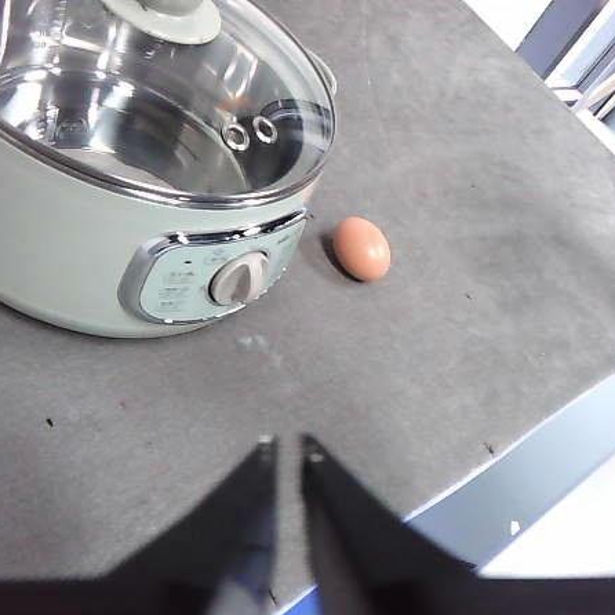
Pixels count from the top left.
If the egg at [360, 247] tows the knob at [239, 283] behind it, which way is the pair heading in the image, right or left? Format: JSON
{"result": "right"}
If a robot that mixes up left and right were told to grab the one on the right in this view, which of the egg at [360, 247] or the knob would it grab? Format: JSON
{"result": "the knob"}
Using a heat-style depth colormap where near is light and far is dark, would the knob or the egg at [360, 247] be the lighter patch? Answer the egg at [360, 247] or the knob. Format: JSON
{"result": "the knob"}
If a point cloud filter discards everything beyond a cutoff distance, which of the knob or the egg at [360, 247] could survive while the other is cut? Format: JSON
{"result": "the knob"}
